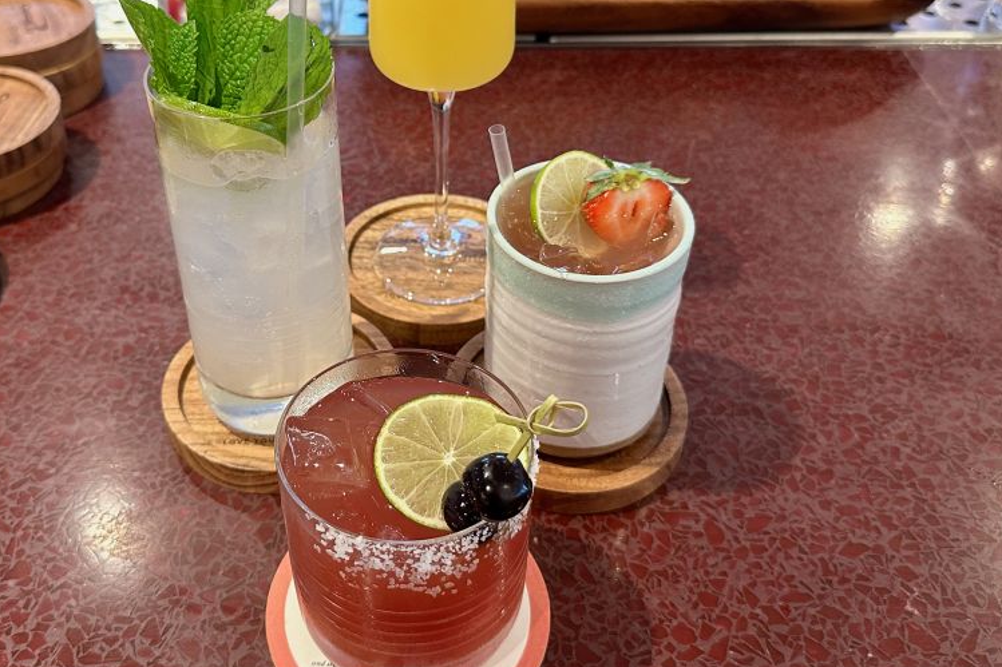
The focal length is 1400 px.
- Report the depth value at the wooden serving tray at pixel (708, 7).
- 32.6 inches
- what depth is the wooden coaster at pixel (218, 437) at
- 22.4 inches
- Estimate how far from the lens the point at (934, 534) is.
- 21.1 inches
- please estimate depth for the point at (911, 544)
- 20.9 inches
- What's the camera depth reading for the point at (827, 499)?
- 21.7 inches
- Give me the range from the camera to the point at (780, 497).
- 21.7 inches
